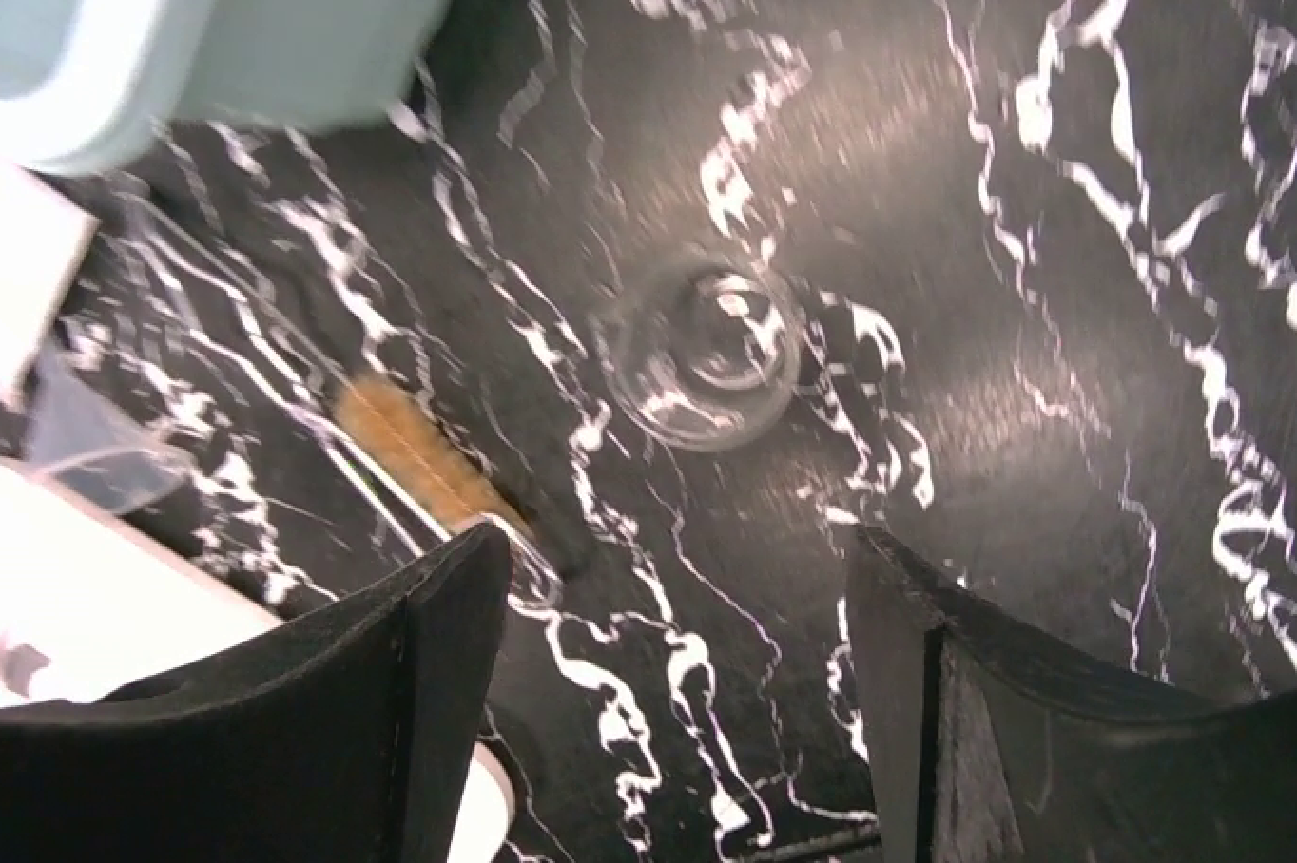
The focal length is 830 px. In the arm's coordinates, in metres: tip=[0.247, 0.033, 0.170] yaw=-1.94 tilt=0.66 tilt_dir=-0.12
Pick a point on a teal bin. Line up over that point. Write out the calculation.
Teal bin: at (56, 65)
Going straight down, the gripper lands at: (770, 387)
Error right in the picture: about -0.135 m
Error up in the picture: about 0.089 m
Picture right, in the arm's axes = (cos(yaw), sin(yaw)) = (cos(-1.94), sin(-1.94)) = (-0.361, -0.933)
Picture up, in the arm's axes = (-sin(yaw), cos(yaw)) = (0.933, -0.361)
Move = error right * picture right + error up * picture up = -0.135 * (-0.361, -0.933) + 0.089 * (0.933, -0.361) = (0.132, 0.094) m
Goal = tip + move = (0.247, 0.033) + (0.132, 0.094) = (0.379, 0.127) m
Distance to move = sqrt(0.132^2 + 0.094^2) = 0.162 m
Already lined up (within 0.02 m)? 0.162 >= 0.02, so no
